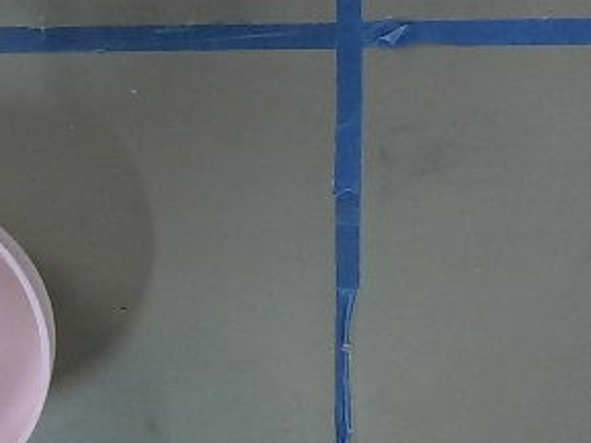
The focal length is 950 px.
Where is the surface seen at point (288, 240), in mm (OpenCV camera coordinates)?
(-3, 8, 382)

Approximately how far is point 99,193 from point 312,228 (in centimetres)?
8.6

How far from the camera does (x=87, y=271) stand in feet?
1.272

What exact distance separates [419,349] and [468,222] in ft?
0.184

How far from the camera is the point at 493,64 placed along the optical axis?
36.6cm

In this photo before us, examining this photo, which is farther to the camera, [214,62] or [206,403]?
[206,403]

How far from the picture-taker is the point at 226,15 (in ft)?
1.203

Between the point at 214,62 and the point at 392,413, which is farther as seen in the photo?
the point at 392,413

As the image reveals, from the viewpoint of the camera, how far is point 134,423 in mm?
399

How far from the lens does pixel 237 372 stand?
39.3cm

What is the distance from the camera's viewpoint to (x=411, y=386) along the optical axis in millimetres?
392

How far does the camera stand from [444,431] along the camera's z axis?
15.54 inches

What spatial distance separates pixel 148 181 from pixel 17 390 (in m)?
0.101

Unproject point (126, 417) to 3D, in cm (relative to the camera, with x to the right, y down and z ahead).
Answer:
(-7.0, 8.2, 39.9)

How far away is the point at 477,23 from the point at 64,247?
185 millimetres

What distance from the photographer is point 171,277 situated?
38.7 cm

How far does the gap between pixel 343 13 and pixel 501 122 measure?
7.5 centimetres

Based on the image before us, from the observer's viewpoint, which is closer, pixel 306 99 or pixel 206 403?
pixel 306 99

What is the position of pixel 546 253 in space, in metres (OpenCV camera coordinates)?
(0.101, 0.013, 0.379)

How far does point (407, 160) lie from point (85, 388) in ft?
0.534

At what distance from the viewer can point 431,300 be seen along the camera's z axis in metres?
0.384
